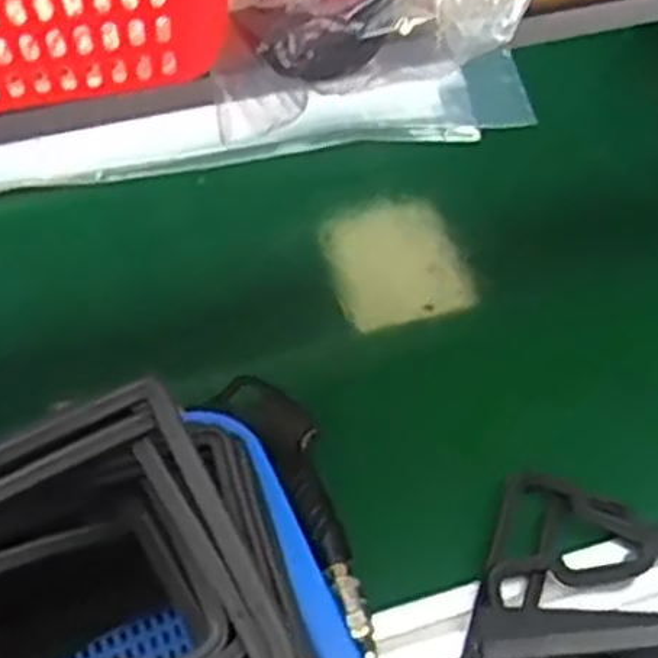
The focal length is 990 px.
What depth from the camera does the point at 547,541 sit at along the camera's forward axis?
629 mm

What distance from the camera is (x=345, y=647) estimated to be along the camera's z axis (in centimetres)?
48.2

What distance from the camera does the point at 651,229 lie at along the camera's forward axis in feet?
3.378

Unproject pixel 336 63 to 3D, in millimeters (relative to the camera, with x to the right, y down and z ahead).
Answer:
(3, -84, 306)

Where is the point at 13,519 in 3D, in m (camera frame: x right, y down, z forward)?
(-0.137, 0.082, 0.450)

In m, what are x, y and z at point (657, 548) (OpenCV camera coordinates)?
(0.201, 0.133, 0.603)

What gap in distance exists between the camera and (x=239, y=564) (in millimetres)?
417

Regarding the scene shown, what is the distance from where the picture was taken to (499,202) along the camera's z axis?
3.611 ft

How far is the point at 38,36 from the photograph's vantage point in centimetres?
27.2

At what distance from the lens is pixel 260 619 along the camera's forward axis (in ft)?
1.339

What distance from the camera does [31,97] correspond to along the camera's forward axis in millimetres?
296

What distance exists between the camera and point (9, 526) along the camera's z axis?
45.0 centimetres
